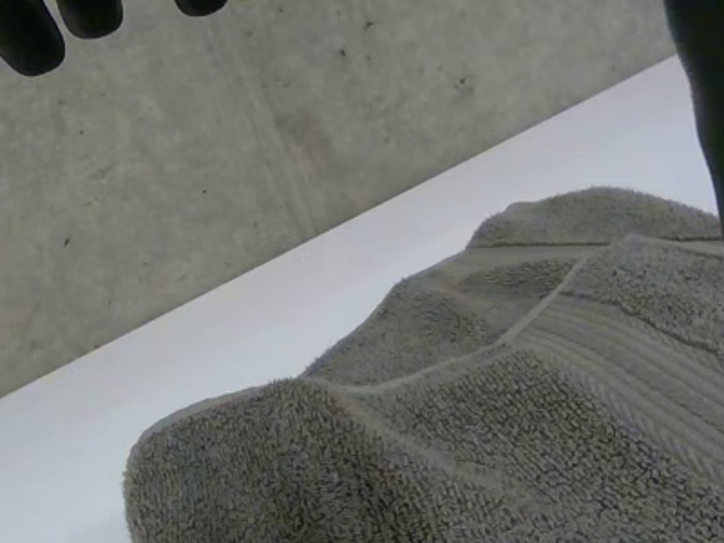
1. what depth is pixel (500,523) at
Answer in mm. No need to be exact.
~222 mm
2. Straight-line distance, pixel (2,455) to pixel (178,319)? Answer in mm. No need to be exact.
~180 mm
3. With pixel (315,419) as zero, what's the depth of pixel (283,352)? Answer in mm. No need to be exact.
~168 mm
4. Which of these is closer to the viewer: pixel (178,319) or pixel (140,399)?
Pixel (140,399)
5. Estimate the distance from the camera to pixel (2,455). Answer in mm. No need to be exact.
~487 mm
6. what depth is pixel (294,15) at
Answer in mm. No need to be exact.
~653 mm
